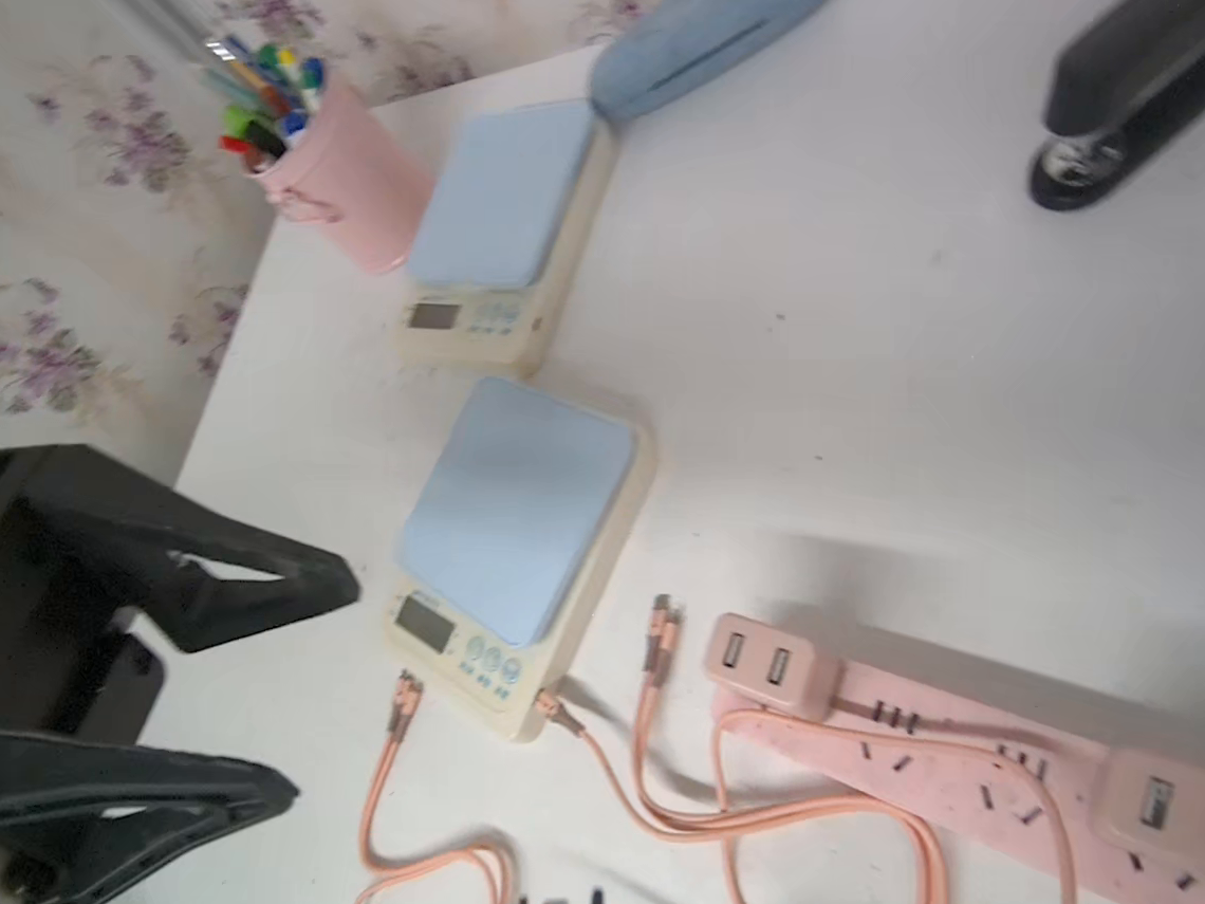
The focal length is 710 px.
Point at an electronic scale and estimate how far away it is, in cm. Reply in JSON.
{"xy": [520, 520], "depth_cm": 39.4}
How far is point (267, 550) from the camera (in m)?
0.177
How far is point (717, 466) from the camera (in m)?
0.375
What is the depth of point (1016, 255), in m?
0.325
